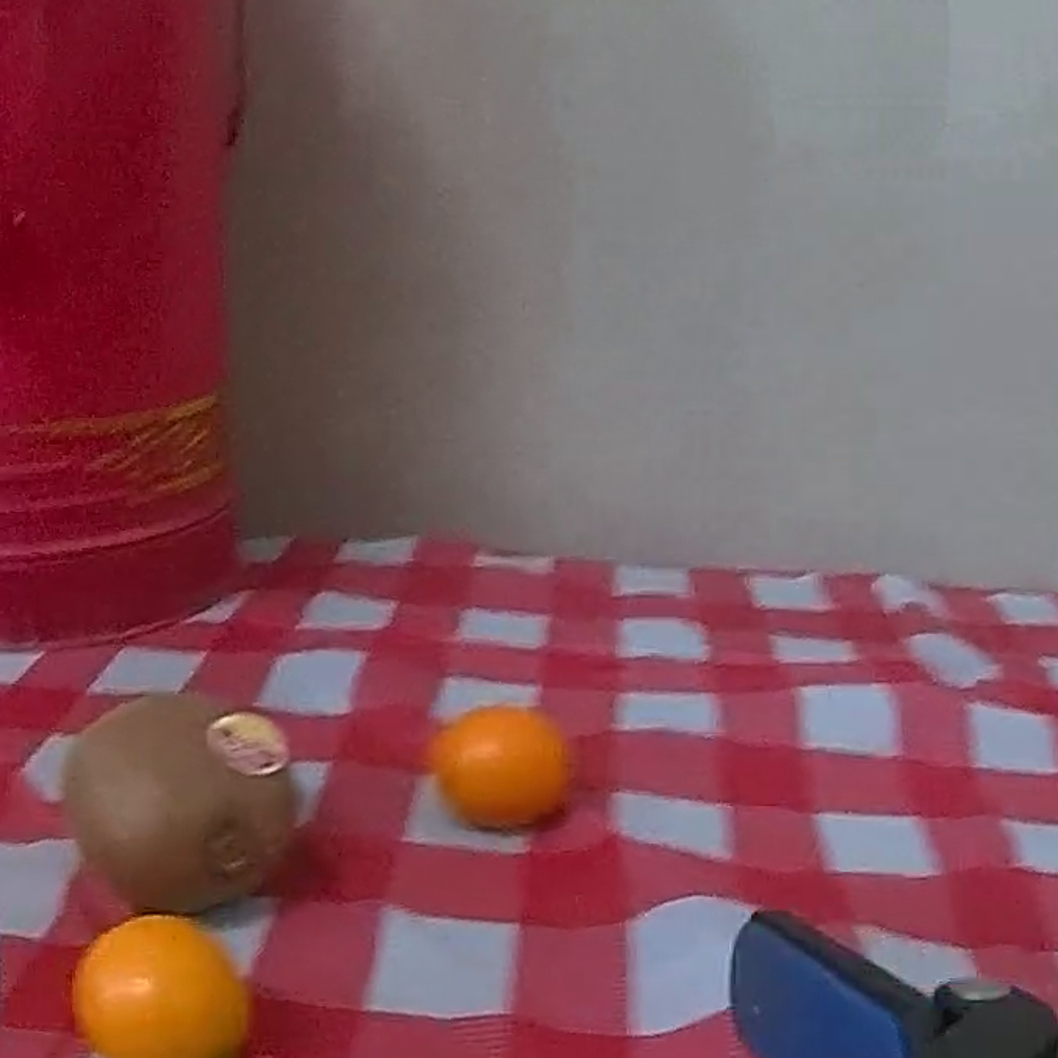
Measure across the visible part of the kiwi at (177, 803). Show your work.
Actual size: about 5.4 cm
Opposite edges: (70, 825), (292, 781)
Size in the image = sqrt((292 - 70)^2 + (825 - 781)^2) = 226 px
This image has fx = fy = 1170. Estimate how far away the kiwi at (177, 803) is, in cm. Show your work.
Depth = focal length * actual size / size in the image = 1170 * 5.4 / 226 = 28.0 cm
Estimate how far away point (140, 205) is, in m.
0.372
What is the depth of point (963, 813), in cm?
30.4
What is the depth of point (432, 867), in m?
0.290
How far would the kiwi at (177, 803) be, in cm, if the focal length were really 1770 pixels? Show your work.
Depth = focal length * actual size / size in the image = 1770 * 5.4 / 226 = 42.3 cm
